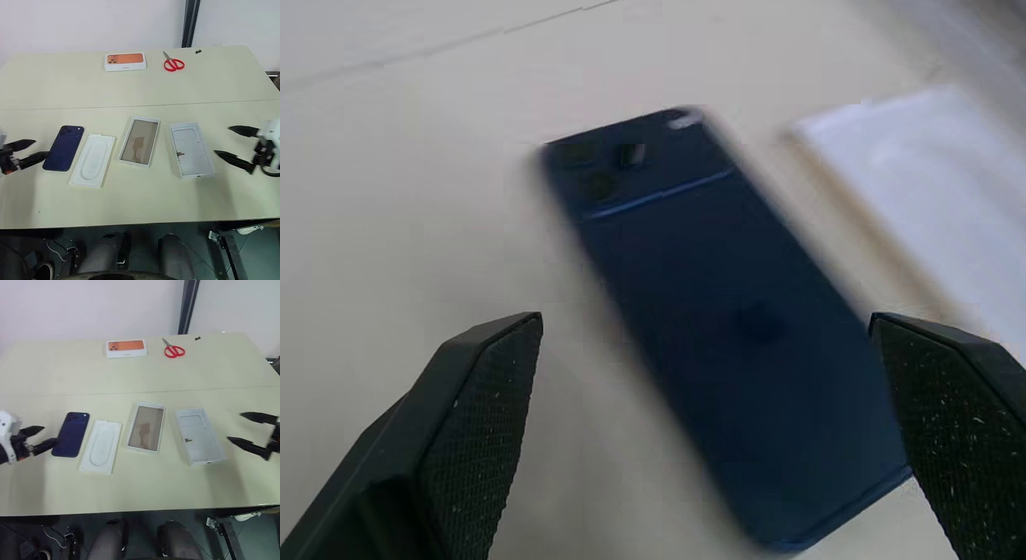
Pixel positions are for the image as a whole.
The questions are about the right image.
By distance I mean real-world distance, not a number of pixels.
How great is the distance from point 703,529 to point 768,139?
0.494 feet

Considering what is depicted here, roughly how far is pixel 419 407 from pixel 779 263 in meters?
0.128

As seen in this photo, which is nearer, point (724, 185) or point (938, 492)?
point (938, 492)

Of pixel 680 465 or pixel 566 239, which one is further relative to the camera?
pixel 566 239

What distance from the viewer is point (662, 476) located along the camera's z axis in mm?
125

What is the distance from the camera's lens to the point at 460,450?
0.212 ft

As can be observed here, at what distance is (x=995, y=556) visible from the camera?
0.208 feet

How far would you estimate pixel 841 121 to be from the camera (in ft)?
0.688

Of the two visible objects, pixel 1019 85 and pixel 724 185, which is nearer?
pixel 724 185

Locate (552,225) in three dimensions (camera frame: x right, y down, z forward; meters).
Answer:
(-0.036, -0.020, 0.176)

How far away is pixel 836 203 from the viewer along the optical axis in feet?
0.606

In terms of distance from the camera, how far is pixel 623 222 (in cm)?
17.2

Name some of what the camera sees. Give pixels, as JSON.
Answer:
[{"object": "phone", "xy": [718, 339]}]

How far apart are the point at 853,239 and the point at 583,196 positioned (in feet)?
0.325

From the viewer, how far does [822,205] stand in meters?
0.184

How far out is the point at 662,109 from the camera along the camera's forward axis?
204 millimetres

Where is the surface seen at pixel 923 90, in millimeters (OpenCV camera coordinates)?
(128, -90, 227)

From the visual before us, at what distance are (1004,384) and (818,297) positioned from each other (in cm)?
9.5
